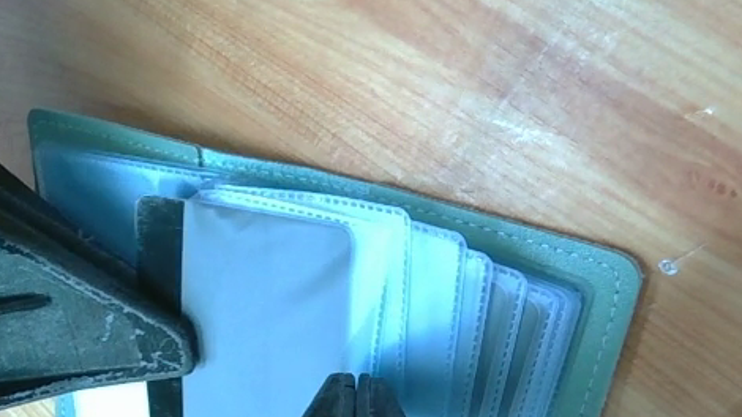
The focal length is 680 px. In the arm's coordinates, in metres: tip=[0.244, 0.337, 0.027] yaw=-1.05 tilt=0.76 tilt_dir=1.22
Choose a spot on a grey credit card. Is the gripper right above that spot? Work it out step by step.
Grey credit card: at (264, 330)
Where the gripper would land: (369, 367)
Gap right in the picture ~ -0.020 m
Gap up in the picture ~ 0.010 m
Picture right, in the arm's axes = (cos(yaw), sin(yaw)) = (cos(-1.05), sin(-1.05)) = (0.498, -0.867)
Picture up, in the arm's axes = (-sin(yaw), cos(yaw)) = (0.867, 0.498)
Move = gap right * picture right + gap up * picture up = -0.020 * (0.498, -0.867) + 0.010 * (0.867, 0.498) = (-0.001, 0.022) m
New position = tip + move = (0.244, 0.337) + (-0.001, 0.022) = (0.243, 0.359) m
Distance to move = sqrt((-0.001)**2 + 0.022**2) = 0.022 m
Lined up (within 0.02 m)? 0.022 >= 0.02, so no
